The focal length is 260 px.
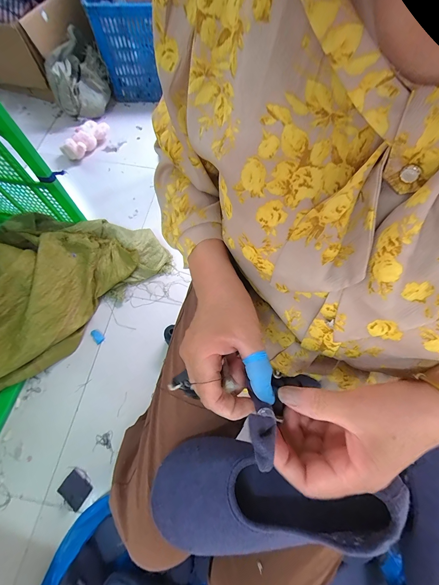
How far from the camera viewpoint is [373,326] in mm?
182

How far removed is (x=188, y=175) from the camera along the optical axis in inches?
11.62

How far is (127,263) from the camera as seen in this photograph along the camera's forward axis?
90.7 cm

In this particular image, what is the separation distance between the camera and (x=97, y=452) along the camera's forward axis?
72.8 cm

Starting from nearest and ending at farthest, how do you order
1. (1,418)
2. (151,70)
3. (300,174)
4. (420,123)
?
1. (420,123)
2. (300,174)
3. (1,418)
4. (151,70)

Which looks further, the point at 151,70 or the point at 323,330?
the point at 151,70

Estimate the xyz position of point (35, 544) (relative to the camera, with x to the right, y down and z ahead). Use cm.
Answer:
(-47.2, 64.6, 65.6)

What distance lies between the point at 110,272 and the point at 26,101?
3.802 ft

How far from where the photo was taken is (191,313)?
0.387m

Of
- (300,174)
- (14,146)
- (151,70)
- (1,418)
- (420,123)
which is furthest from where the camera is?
(151,70)

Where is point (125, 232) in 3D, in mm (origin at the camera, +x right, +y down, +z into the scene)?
(-351, -224, 952)

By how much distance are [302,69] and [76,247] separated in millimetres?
887

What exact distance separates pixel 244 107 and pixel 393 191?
0.117 m

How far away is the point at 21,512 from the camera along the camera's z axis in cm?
67.5

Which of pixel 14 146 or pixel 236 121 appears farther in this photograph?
pixel 14 146

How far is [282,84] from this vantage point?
0.161 meters

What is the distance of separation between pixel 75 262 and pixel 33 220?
24.0 centimetres

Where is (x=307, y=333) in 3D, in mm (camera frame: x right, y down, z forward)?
(80, 37, 234)

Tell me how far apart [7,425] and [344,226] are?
3.327 ft

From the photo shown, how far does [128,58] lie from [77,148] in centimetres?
48.4

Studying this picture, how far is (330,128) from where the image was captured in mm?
167

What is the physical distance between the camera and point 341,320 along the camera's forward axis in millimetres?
197

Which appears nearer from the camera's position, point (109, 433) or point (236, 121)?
point (236, 121)
